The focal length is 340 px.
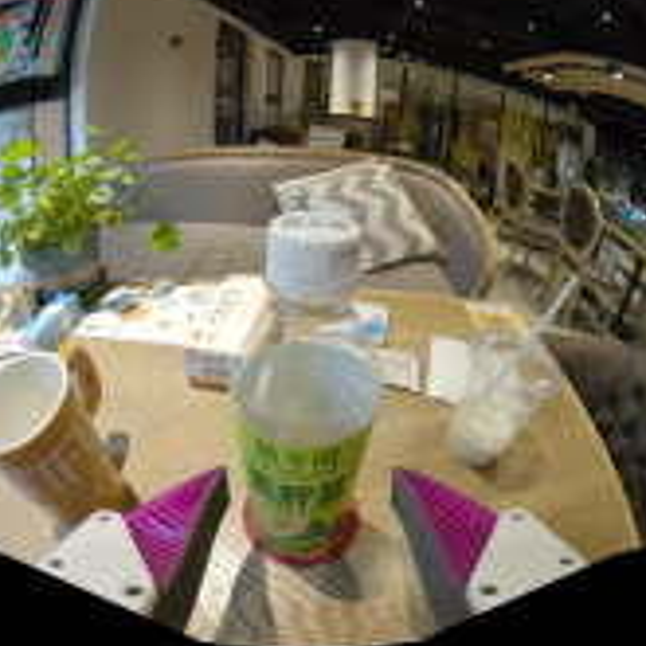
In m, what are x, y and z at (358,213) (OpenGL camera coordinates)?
(0.118, 0.364, -1.092)

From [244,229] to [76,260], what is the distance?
938 mm

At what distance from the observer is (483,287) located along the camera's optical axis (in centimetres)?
95.7

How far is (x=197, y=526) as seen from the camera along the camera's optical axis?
0.309ft

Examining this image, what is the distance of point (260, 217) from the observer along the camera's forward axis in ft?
4.380

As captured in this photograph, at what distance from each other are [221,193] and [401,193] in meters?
0.719

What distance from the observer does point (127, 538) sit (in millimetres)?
74

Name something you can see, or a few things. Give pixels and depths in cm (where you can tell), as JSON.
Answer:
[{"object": "grey sofa", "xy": [460, 244], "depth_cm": 107.8}, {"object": "clear plastic bottle", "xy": [307, 397]}, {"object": "clear stemmed glass", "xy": [499, 401]}, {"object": "table", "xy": [569, 475], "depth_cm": 26.2}, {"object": "leafy potted plant", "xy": [52, 205], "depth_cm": 33.3}, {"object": "white screw cap", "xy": [311, 256], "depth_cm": 9.5}]

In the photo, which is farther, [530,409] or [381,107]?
[381,107]

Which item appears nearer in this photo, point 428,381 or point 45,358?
point 45,358

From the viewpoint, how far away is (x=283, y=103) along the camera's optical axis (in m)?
5.167

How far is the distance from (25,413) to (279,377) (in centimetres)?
21.6

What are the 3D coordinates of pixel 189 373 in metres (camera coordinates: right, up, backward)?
(-0.136, -0.051, -0.330)

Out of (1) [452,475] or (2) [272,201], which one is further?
(2) [272,201]

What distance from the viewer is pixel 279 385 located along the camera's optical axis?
0.113 meters

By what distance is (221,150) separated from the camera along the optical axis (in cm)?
131.3

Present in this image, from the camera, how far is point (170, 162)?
4.196 ft

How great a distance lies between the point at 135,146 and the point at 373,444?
7.802ft
